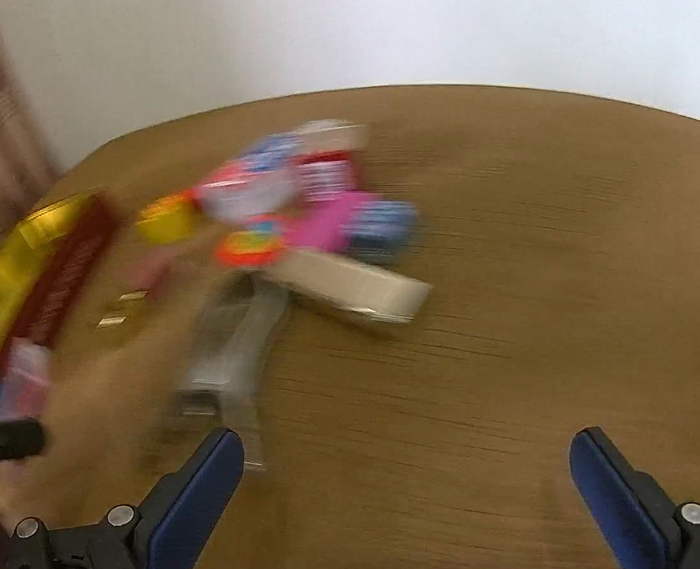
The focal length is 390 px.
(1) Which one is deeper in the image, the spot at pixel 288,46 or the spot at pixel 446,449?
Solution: The spot at pixel 288,46
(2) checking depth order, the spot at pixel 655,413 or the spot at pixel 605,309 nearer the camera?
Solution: The spot at pixel 655,413
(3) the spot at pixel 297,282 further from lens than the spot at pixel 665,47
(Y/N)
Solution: N
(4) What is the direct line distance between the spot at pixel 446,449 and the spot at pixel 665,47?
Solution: 478 millimeters
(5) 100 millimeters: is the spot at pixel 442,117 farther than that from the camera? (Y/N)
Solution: Y
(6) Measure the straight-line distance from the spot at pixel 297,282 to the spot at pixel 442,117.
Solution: 256 millimeters
